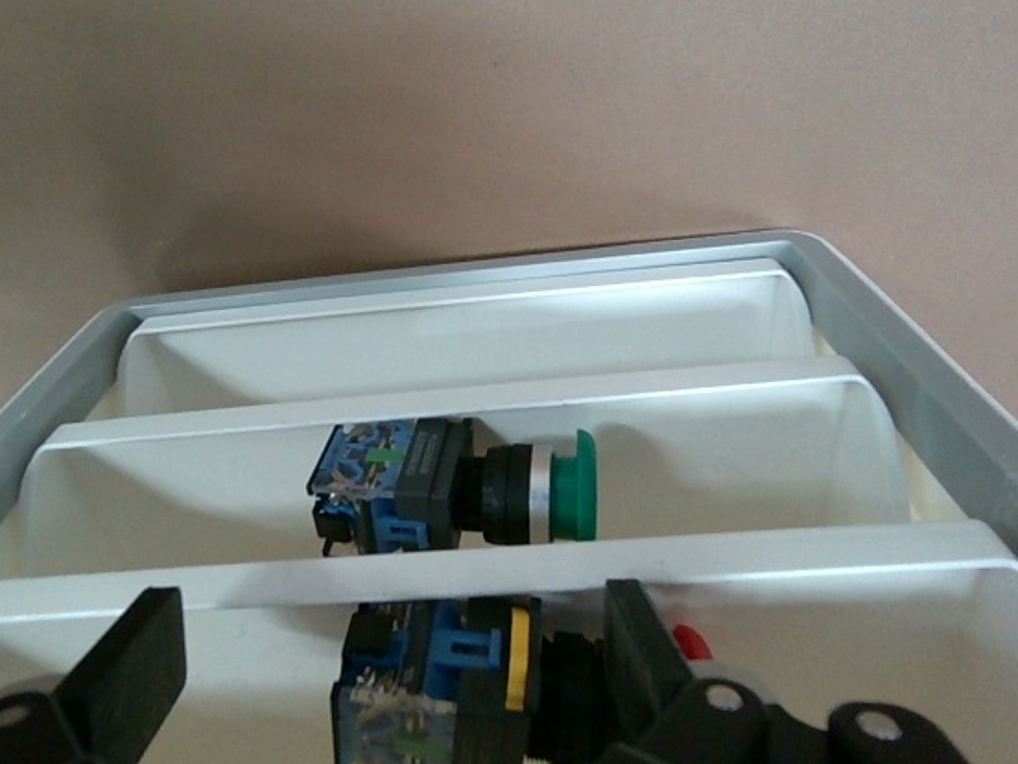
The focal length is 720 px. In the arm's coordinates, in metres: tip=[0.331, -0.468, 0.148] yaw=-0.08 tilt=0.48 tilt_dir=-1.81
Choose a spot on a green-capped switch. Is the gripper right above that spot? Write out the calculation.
Green-capped switch: pixel (474, 489)
Going straight down, the gripper lands at: (397, 599)
Offset right in the picture ≈ 0.015 m
Offset up in the picture ≈ -0.005 m, after correcting for the viewing angle (in raw pixels, the point is above the landing spot)
Picture right, in the arm's axes = (cos(yaw), sin(yaw)) = (cos(-0.08), sin(-0.08)) = (0.997, -0.080)
Picture up, in the arm's axes = (-sin(yaw), cos(yaw)) = (0.080, 0.997)
Move = offset right × picture right + offset up × picture up = 0.015 × (0.997, -0.080) + (-0.005) × (0.080, 0.997) = (0.015, -0.006) m
Goal = tip + move = (0.331, -0.468) + (0.015, -0.006) = (0.346, -0.474) m
Distance to move = √(0.015² + (-0.006)²) = 0.016 m
Lined up (within 0.02 m)? 0.016 < 0.02, so yes
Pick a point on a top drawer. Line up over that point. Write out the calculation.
Top drawer: pixel (71, 595)
Going straight down, the gripper lands at: (397, 599)
Offset right in the picture ≈ -0.078 m
Offset up in the picture ≈ -0.001 m
Picture right, in the arm's axes = (cos(yaw), sin(yaw)) = (cos(-0.08), sin(-0.08)) = (0.997, -0.080)
Picture up, in the arm's axes = (-sin(yaw), cos(yaw)) = (0.080, 0.997)
Move = offset right × picture right + offset up × picture up = -0.078 × (0.997, -0.080) + (-0.001) × (0.080, 0.997) = (-0.078, 0.005) m
Goal = tip + move = (0.331, -0.468) + (-0.078, 0.005) = (0.253, -0.463) m
Distance to move = √((-0.078)² + 0.005²) = 0.078 m
Lined up to begin with (within 0.02 m)? 0.078 ≥ 0.02, so no
